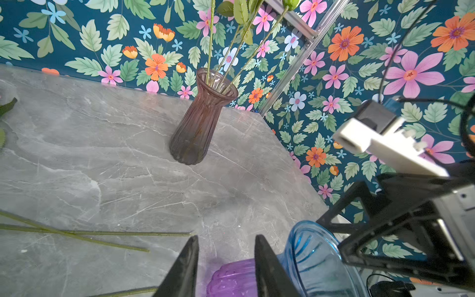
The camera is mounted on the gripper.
Q1. If the ribbed brown vase at pixel 190,140 were in the middle of the frame, which direction, right or left, would the camera turn to put the stem at pixel 38,225 there instead?
a: left
b: right
A1. a

Q2. In the horizontal range covered by the stem at pixel 38,225 and the ribbed brown vase at pixel 190,140, is the ribbed brown vase at pixel 190,140 at the left or right end?
a: right
b: left
A2. a

